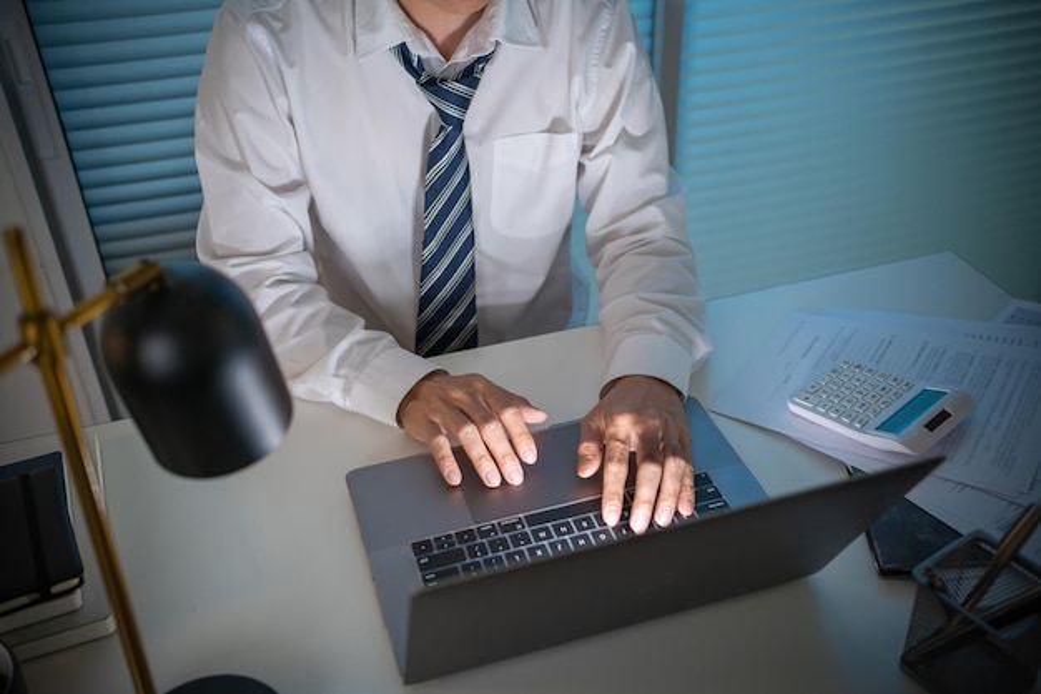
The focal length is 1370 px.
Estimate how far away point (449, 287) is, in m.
1.512
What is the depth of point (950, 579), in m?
1.015
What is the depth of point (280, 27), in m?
1.340
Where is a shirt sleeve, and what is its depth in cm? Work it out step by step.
Position in the image: (281, 230)
Edge pixels: (215, 24), (355, 410)
Apparent size = sqrt((355 - 215)^2 + (410 - 24)^2) = 411 px
Real size: about 39.8 cm
Depth = focal length * real size / apparent size = 1370 * 39.8 / 411 = 132.7 cm
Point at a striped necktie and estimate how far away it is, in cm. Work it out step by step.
Position in the image: (446, 217)
Edge pixels: (446, 80), (446, 350)
Apparent size = 350 - 80 = 270 px
Real size: about 29.1 cm
Depth = focal length * real size / apparent size = 1370 * 29.1 / 270 = 147.7 cm
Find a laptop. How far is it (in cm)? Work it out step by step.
Position in the image: (576, 548)
Edge pixels: (376, 573), (935, 463)
Apparent size = sqrt((935 - 376)^2 + (573 - 463)^2) = 570 px
Real size: about 42.0 cm
Depth = focal length * real size / apparent size = 1370 * 42.0 / 570 = 100.9 cm
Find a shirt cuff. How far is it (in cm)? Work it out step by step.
Position in the image: (654, 360)
Edge pixels: (607, 358), (702, 361)
Apparent size = sqrt((702 - 607)^2 + (361 - 358)^2) = 95 px
Real size: about 8.8 cm
Depth = focal length * real size / apparent size = 1370 * 8.8 / 95 = 126.9 cm
